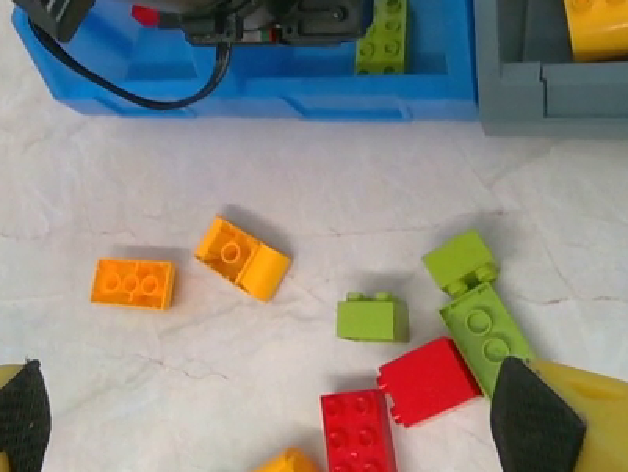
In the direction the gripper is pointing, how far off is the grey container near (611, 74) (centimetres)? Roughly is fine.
The approach depth from the fingertips to the grey container near (611, 74) is about 20 cm.

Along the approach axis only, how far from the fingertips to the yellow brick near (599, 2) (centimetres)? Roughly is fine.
In the pointing direction, the distance still to close between the jaws and the yellow brick near (599, 2) is 25 cm.

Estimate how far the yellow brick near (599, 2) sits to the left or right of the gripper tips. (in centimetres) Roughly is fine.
The left/right displacement of the yellow brick near (599, 2) relative to the tool tip is 17 cm to the right.

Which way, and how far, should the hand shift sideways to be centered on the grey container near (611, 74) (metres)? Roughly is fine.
Compared with the fingertips, the grey container near (611, 74) sits off to the side by 0.16 m to the right.

